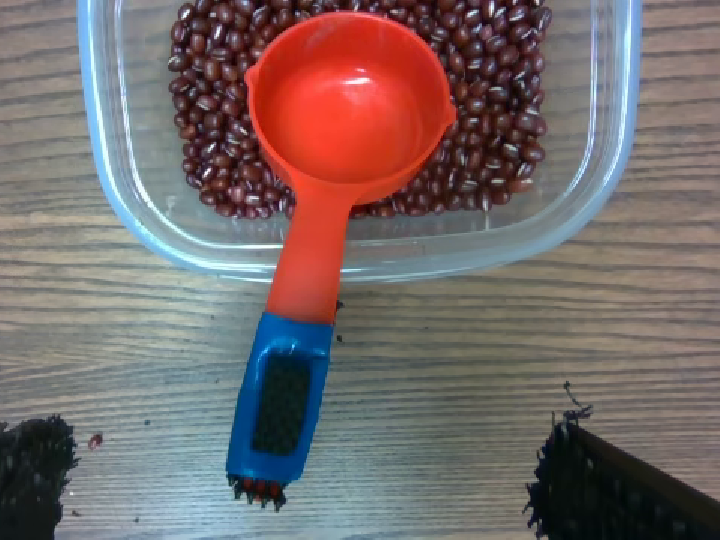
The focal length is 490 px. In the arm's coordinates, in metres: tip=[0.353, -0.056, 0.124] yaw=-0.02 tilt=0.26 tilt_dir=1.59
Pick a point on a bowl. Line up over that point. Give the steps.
Bowl: at (401, 248)
Spot straight below the gripper: (311, 367)
Gap right in the image ≈ 0.027 m
Gap up in the image ≈ 0.031 m
Image right, in the arm's axes = (cos(yaw), sin(yaw)) = (cos(-0.02), sin(-0.02)) = (1.000, -0.020)
Image up, in the arm's axes = (-sin(yaw), cos(yaw)) = (0.020, 1.000)
Move = gap right × image right + gap up × image up = 0.027 × (1.000, -0.020) + 0.031 × (0.020, 1.000) = (0.028, 0.030) m
Goal = tip + move = (0.353, -0.056) + (0.028, 0.030) = (0.381, -0.026) m
Length of the move = √(0.028² + 0.030²) = 0.041 m
Lined up already (within 0.02 m)? 0.041 ≥ 0.02, so no
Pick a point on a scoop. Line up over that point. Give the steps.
Scoop: at (351, 110)
Spot straight below the gripper: (311, 367)
Gap right in the image ≈ 0.012 m
Gap up in the image ≈ 0.076 m
Image right, in the arm's axes = (cos(yaw), sin(yaw)) = (cos(-0.02), sin(-0.02)) = (1.000, -0.020)
Image up, in the arm's axes = (-sin(yaw), cos(yaw)) = (0.020, 1.000)
Move = gap right × image right + gap up × image up = 0.012 × (1.000, -0.020) + 0.076 × (0.020, 1.000) = (0.014, 0.076) m
Goal = tip + move = (0.353, -0.056) + (0.014, 0.076) = (0.367, 0.020) m
Length of the move = √(0.014² + 0.076²) = 0.077 m
Lined up already (within 0.02 m)? 0.077 ≥ 0.02, so no
